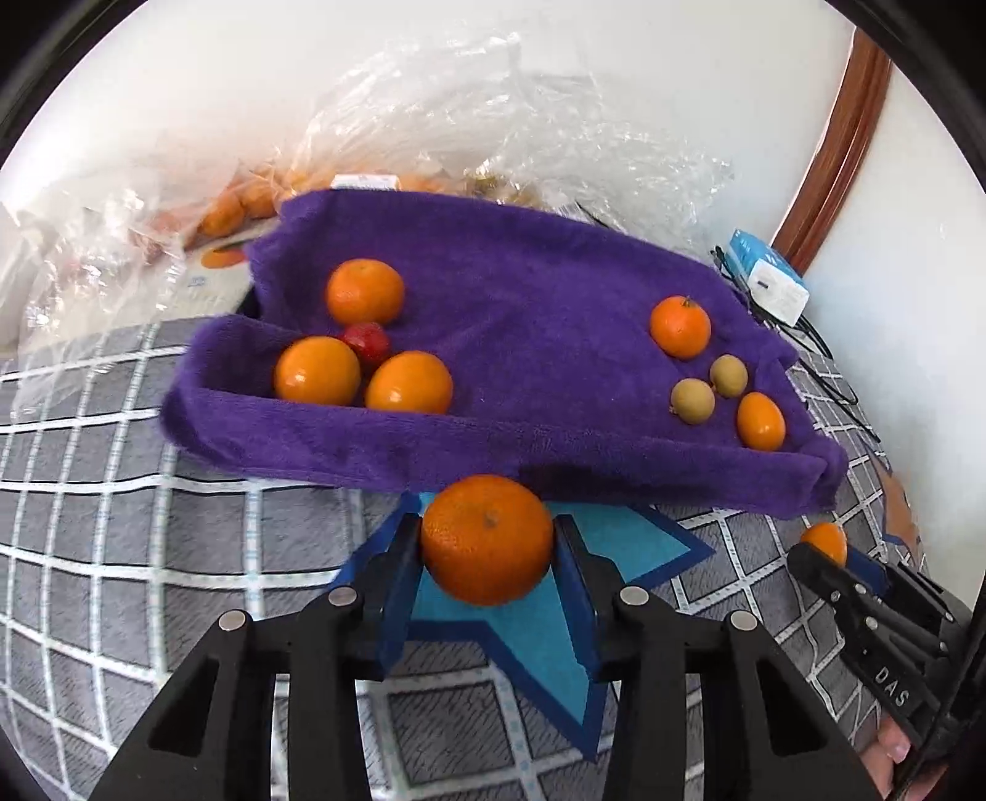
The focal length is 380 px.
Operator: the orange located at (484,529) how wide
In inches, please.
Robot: About 1.5in.
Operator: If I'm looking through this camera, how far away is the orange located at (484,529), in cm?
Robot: About 10.1cm.
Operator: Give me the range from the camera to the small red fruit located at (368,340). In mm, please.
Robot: About 154mm.
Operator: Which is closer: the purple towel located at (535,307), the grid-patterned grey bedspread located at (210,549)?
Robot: The grid-patterned grey bedspread.
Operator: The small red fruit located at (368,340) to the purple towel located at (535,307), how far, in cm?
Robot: About 11.1cm.
